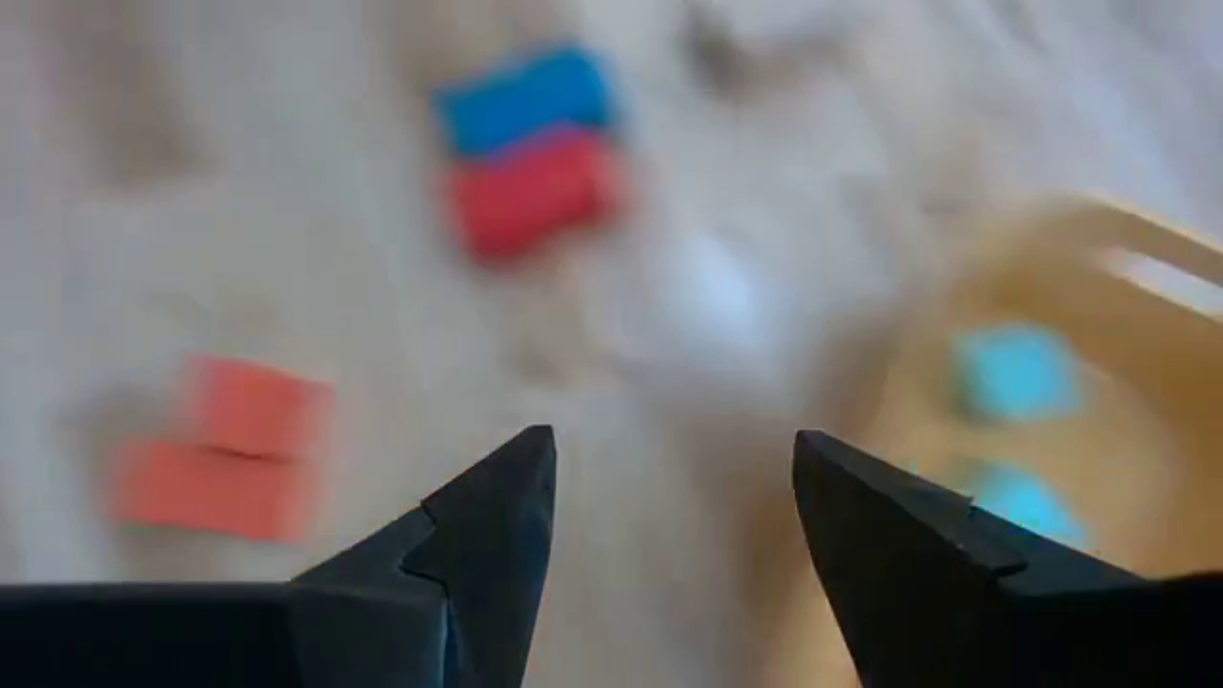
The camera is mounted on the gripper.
The width across the red block located at <541, 190> works out to 3.5 cm.
The estimated depth of the red block located at <541, 190> from the camera is 22.4 cm.
The length of the red block located at <541, 190> is about 6.1 cm.
From the viewpoint of this photo, the teal block located at <1017, 365> is 21.1 cm away.
